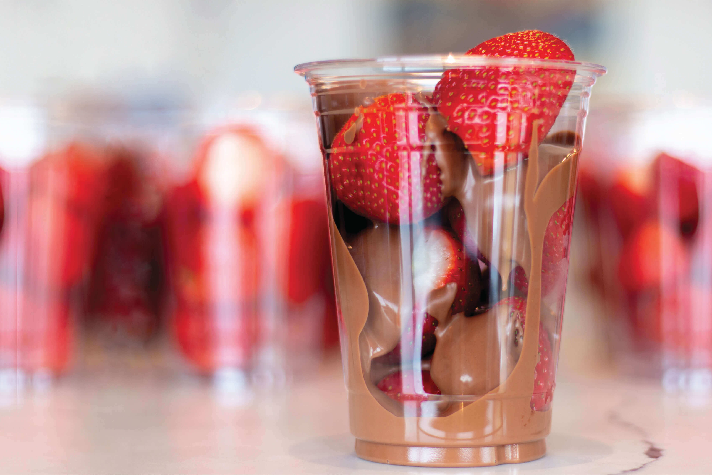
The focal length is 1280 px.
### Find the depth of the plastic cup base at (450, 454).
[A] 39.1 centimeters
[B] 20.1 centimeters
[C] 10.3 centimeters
[A] 39.1 centimeters

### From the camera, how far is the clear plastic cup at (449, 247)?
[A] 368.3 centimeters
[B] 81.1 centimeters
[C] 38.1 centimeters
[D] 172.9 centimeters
[C] 38.1 centimeters

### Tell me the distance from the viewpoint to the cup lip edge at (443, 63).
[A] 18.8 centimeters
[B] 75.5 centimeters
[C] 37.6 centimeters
[C] 37.6 centimeters

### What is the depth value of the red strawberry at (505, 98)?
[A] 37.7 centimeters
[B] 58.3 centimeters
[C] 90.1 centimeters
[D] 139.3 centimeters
[A] 37.7 centimeters

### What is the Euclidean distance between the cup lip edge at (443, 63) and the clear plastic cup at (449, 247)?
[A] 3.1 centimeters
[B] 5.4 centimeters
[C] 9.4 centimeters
[B] 5.4 centimeters

